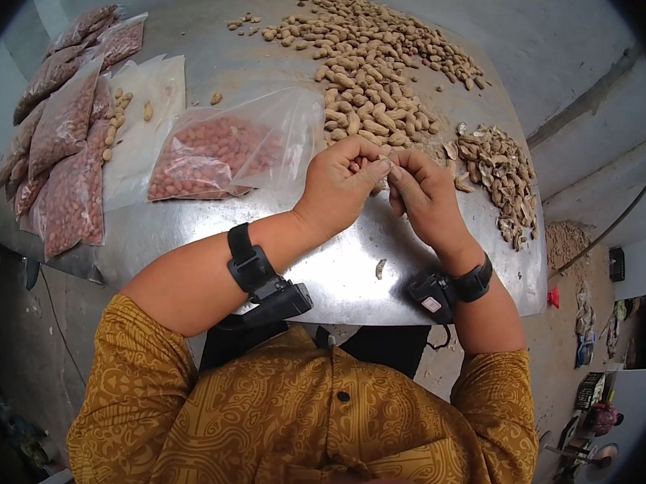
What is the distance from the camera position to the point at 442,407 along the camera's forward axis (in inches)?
8.12

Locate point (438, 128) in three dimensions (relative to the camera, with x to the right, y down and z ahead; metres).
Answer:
(0.193, -0.188, 0.346)

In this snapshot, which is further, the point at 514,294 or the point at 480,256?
the point at 514,294

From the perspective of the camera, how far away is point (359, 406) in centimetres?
20.0

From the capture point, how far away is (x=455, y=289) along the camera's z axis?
0.251 m

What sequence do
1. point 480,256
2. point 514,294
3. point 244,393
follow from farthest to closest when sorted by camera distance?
1. point 514,294
2. point 480,256
3. point 244,393

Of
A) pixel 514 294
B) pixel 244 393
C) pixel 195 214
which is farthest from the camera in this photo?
pixel 514 294

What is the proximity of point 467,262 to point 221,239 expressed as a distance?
24.6 centimetres

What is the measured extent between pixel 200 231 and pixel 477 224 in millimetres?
400

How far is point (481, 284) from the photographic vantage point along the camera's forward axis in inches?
8.93

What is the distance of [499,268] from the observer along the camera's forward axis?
33.0 centimetres

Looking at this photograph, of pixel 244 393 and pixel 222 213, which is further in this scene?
pixel 222 213

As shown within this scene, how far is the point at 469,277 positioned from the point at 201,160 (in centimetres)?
33.6

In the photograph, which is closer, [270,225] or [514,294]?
[270,225]

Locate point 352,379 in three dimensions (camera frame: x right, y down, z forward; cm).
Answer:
(3.2, 14.6, 23.3)

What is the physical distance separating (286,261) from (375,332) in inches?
14.21

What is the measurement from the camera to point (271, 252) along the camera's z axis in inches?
8.56

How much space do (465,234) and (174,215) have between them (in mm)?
344

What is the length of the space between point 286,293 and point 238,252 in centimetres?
6.0

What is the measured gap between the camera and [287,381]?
0.201 metres

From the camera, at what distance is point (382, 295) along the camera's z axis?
29.3cm

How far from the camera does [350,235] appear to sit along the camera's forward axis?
0.302 metres

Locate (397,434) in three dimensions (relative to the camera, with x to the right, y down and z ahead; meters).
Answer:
(0.068, 0.173, 0.165)
